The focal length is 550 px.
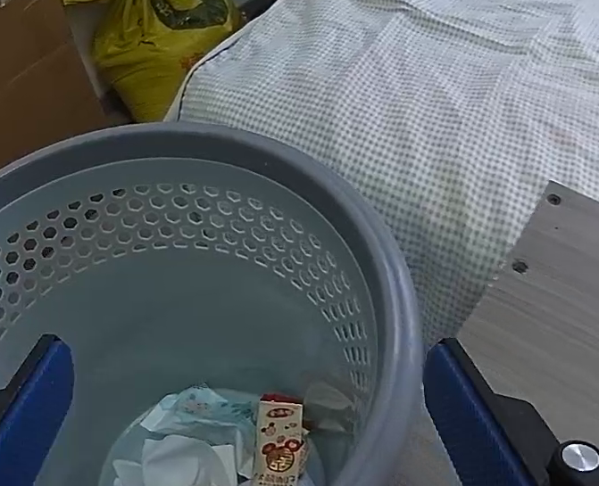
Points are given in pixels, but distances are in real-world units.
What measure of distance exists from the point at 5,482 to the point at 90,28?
4.405 feet

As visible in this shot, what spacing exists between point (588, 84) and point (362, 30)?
9.59 inches

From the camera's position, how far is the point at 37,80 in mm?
906

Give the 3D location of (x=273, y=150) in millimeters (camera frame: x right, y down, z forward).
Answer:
(-13, -46, 272)

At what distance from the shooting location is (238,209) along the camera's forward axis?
0.311 metres

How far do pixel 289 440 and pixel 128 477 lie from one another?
136 mm

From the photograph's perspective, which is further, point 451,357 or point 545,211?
point 545,211

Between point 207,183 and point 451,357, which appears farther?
point 207,183

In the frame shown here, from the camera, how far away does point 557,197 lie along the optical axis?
262 mm

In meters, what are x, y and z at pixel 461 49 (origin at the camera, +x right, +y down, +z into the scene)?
(0.168, -0.193, 0.516)

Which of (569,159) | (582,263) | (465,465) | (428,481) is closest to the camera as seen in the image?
(465,465)

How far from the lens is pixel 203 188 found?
1.020ft

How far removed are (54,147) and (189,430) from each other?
0.240 meters

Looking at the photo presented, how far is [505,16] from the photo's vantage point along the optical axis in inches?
21.77

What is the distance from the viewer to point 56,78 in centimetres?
94.0

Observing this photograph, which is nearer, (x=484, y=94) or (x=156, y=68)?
(x=484, y=94)

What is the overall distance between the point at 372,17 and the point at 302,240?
38.0cm

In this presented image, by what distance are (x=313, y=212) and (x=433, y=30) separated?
371 millimetres

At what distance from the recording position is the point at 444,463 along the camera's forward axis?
0.618 ft

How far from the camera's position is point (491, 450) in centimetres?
8.6

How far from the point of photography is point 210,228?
33.3cm

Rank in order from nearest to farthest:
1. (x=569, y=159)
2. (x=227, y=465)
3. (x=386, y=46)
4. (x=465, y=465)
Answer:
(x=465, y=465)
(x=227, y=465)
(x=569, y=159)
(x=386, y=46)

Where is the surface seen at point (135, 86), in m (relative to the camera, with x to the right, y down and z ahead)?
(-0.390, -0.371, 1.230)
